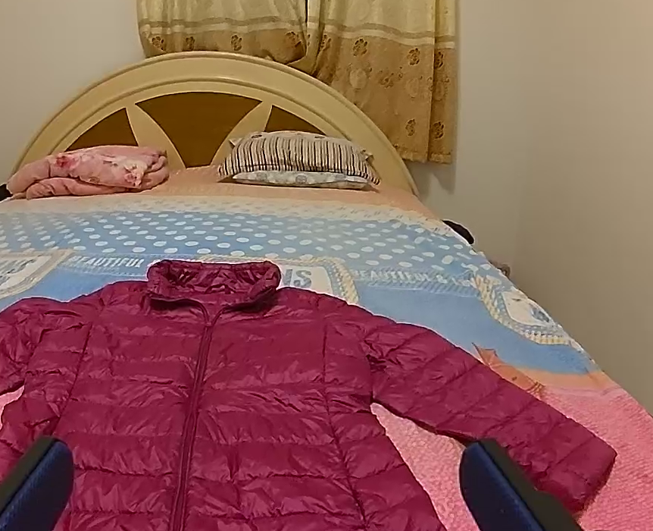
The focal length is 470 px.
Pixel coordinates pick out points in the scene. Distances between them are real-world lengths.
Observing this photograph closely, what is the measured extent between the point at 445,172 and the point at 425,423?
1864 millimetres

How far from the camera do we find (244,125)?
1.965 metres

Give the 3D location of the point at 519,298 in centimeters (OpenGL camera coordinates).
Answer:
(39.2, -5.9, -88.5)

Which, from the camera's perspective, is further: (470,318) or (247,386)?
(470,318)

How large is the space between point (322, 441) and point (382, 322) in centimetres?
26.4

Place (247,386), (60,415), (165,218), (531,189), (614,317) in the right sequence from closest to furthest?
(60,415) → (247,386) → (165,218) → (614,317) → (531,189)

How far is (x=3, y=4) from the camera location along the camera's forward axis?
5.420ft

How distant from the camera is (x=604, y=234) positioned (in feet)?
5.091

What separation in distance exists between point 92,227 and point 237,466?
3.057 feet

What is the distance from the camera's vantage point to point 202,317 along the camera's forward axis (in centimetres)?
65.8

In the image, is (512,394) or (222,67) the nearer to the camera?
(512,394)

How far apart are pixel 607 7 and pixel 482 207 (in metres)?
1.180

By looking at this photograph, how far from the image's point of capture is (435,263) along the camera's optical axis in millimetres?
1023

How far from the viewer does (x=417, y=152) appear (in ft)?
6.761

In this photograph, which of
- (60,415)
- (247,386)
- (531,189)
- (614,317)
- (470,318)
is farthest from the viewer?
(531,189)

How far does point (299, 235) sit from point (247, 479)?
79.5 centimetres

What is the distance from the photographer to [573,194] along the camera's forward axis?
174.6 cm

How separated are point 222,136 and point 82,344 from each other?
160.3 cm

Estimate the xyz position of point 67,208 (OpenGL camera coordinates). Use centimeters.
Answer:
(-80.9, 19.7, -130.5)

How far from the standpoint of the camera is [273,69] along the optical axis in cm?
189.7

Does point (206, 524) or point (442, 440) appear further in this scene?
point (442, 440)

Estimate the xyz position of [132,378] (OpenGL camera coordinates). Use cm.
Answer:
(-21.7, -12.6, -48.0)

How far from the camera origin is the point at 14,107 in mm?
1834
